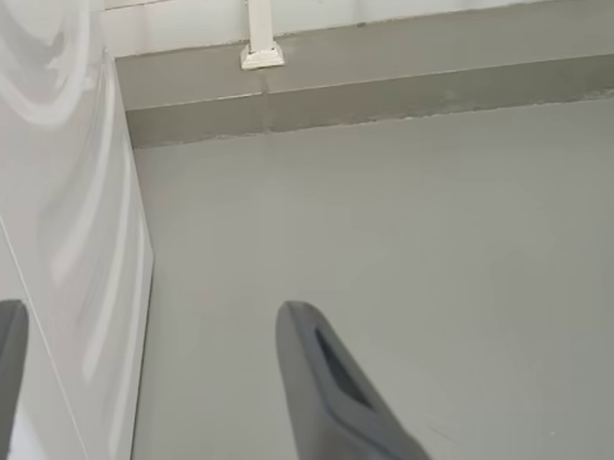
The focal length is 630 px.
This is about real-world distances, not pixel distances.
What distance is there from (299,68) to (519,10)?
40.3 cm

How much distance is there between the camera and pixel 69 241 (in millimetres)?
412

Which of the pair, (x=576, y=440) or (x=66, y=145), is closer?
(x=66, y=145)

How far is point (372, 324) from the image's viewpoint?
2.349 feet

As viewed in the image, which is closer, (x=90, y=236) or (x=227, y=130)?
(x=90, y=236)

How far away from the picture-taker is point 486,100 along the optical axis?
1072mm

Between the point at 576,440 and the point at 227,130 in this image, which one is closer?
the point at 576,440

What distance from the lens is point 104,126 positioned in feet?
1.789

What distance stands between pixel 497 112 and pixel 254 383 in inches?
24.71

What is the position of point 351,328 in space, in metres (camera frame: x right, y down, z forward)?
(0.044, 0.105, 0.710)

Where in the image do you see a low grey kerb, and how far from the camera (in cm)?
[464,65], 105.4 cm

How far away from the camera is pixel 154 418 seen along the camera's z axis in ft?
1.999

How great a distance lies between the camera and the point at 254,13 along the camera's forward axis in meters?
1.018

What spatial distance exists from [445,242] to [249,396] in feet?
1.053

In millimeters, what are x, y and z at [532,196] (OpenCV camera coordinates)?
(271, -42, 890)

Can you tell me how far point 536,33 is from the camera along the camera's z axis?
1.135 metres

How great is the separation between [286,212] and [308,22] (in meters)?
0.476

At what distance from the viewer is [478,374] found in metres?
0.665
